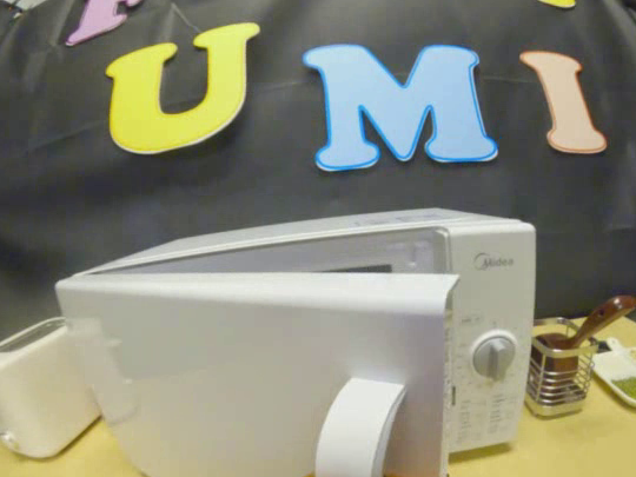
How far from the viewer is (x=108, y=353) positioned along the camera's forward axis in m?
0.241

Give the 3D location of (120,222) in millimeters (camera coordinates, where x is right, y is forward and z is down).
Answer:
(-397, 691, -54)

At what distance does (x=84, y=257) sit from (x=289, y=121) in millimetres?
518

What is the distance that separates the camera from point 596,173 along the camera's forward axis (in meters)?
0.676

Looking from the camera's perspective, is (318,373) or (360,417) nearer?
(360,417)

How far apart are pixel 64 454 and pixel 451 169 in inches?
34.52

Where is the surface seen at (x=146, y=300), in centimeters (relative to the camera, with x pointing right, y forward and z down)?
(-9.5, 19.0, 3.5)

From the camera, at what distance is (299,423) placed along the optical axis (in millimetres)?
143

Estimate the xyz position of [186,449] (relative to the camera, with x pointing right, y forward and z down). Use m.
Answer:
(-0.096, 0.211, 0.159)

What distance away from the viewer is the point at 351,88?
69.9cm

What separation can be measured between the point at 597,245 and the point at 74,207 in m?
1.128

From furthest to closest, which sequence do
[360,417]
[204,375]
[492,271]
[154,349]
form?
[492,271] > [154,349] > [204,375] > [360,417]

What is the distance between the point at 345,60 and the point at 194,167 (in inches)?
15.09

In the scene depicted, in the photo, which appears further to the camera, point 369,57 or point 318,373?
point 369,57

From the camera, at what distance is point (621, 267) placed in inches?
25.81

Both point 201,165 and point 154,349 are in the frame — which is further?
point 201,165

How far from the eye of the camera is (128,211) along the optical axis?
27.20 inches

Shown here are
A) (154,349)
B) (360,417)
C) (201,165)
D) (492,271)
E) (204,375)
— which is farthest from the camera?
(201,165)

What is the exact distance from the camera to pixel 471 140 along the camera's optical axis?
2.295 ft

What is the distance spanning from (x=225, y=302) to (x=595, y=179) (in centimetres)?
85.9

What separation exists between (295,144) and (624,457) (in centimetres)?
75.3

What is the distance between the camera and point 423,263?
0.293m

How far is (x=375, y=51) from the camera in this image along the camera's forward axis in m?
0.698
